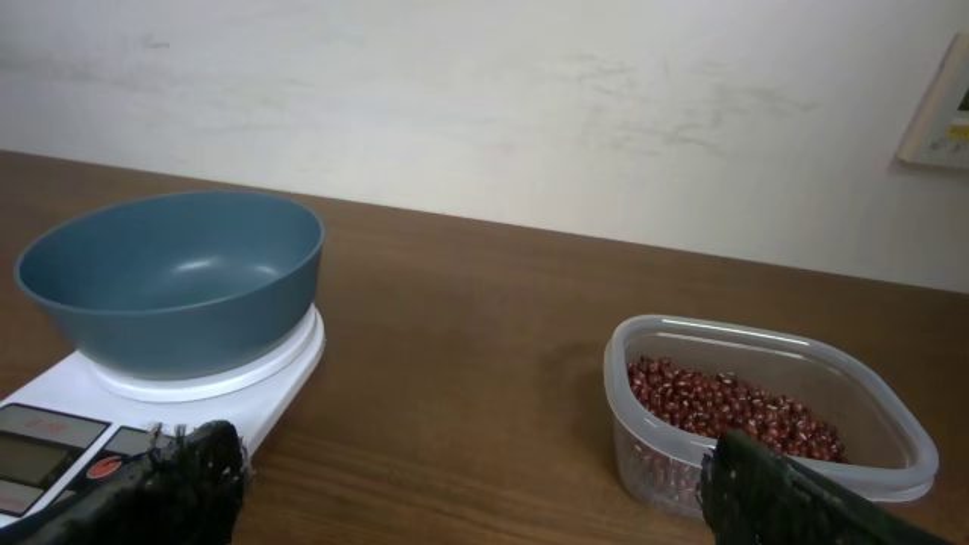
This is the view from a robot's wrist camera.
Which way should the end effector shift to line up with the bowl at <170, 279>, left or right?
Easy: left.
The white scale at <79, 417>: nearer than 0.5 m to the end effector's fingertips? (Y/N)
Y
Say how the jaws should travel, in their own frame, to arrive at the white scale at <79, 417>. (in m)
Move 0.233 m to the left, 0.123 m down and 0.148 m forward.
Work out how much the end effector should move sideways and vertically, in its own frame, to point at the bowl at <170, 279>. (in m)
To center the bowl at <170, 279> on the tool axis, the gripper moves 0.235 m to the left and 0.087 m down.
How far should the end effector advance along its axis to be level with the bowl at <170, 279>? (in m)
Still 0.259 m.
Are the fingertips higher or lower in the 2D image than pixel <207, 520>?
The fingertips are higher in the 2D image.
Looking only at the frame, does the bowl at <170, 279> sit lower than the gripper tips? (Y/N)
N.
